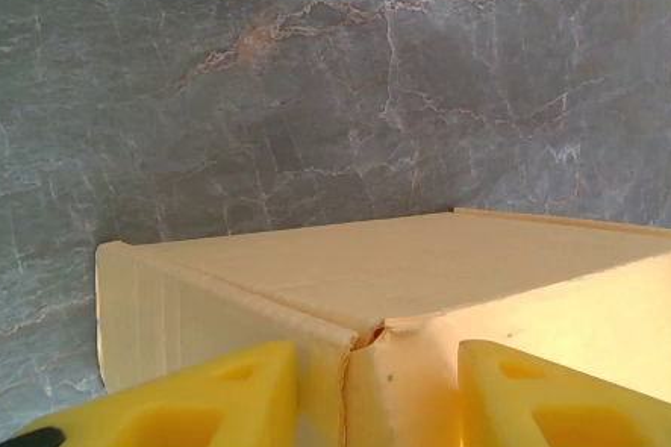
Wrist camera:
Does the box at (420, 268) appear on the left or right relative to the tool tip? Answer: From what I can see, right.
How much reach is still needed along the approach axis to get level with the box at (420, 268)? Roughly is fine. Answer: It's 4 cm.
